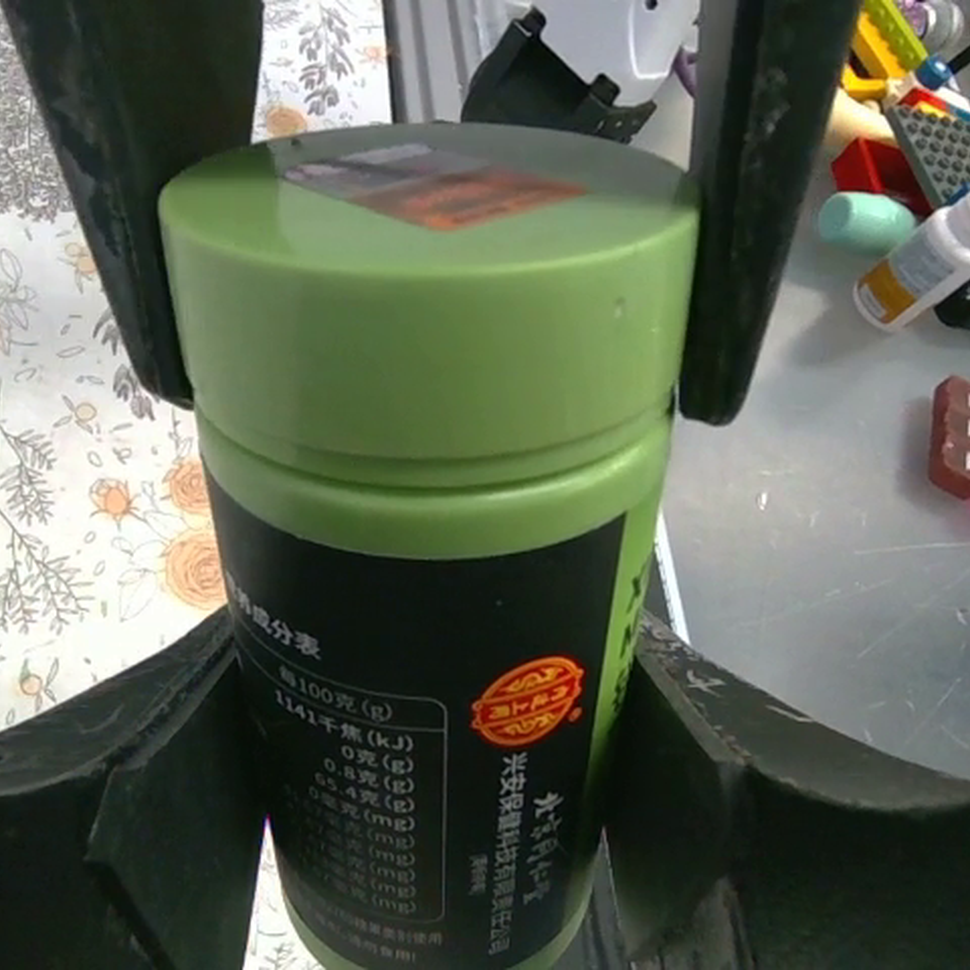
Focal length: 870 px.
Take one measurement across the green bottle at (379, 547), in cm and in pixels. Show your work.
Physical size ≈ 4.3 cm
Edge pixels: (221, 547), (651, 547)
Apparent size = 651 - 221 = 430 px
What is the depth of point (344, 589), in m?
0.08
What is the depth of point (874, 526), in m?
0.56
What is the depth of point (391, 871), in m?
0.10
